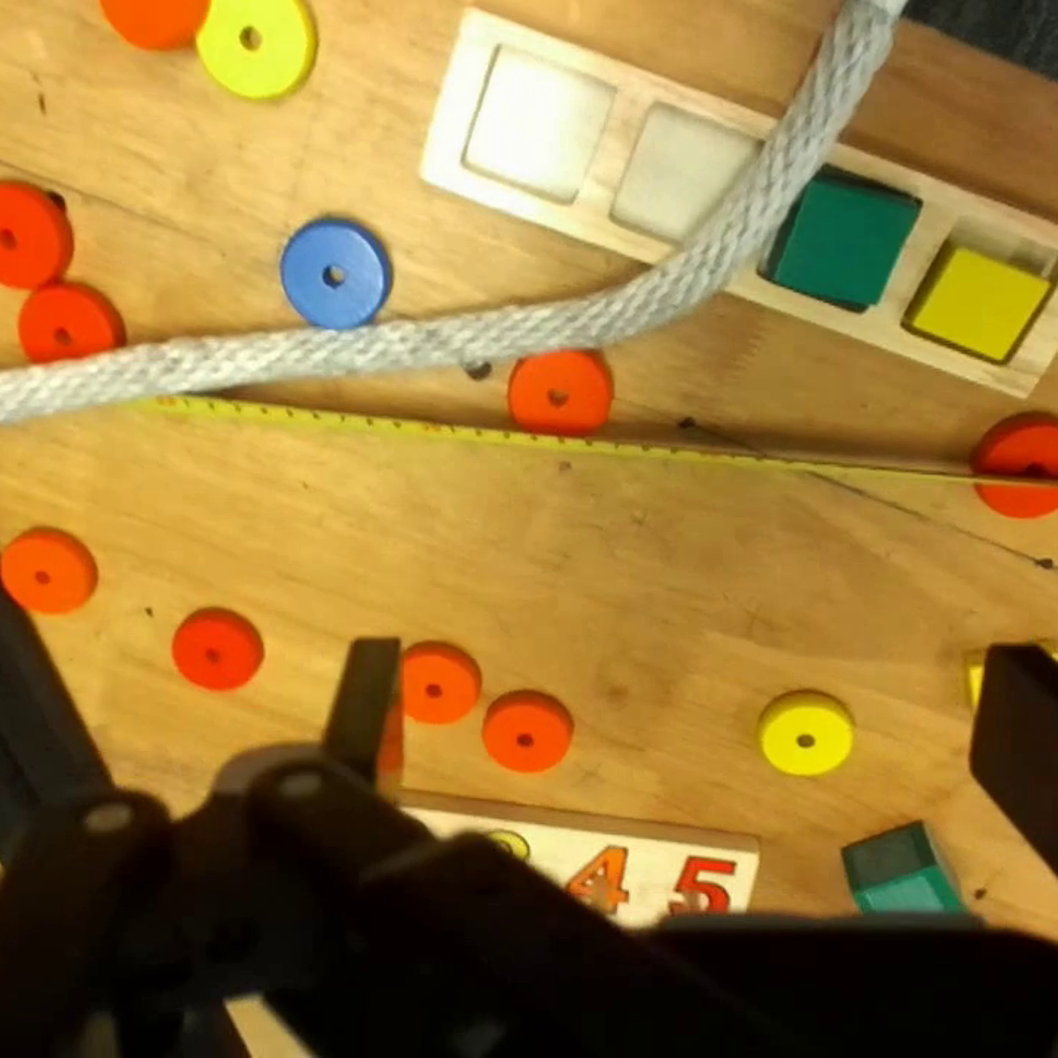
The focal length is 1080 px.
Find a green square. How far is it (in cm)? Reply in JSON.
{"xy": [842, 238], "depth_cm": 32.7}
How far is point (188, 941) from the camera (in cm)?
11.1
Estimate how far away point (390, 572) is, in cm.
43.1
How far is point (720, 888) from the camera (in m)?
0.474
